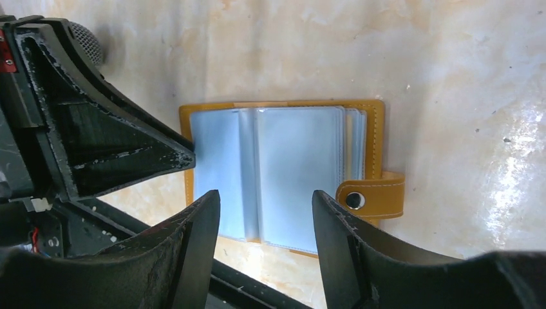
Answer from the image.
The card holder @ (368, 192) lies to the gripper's right.
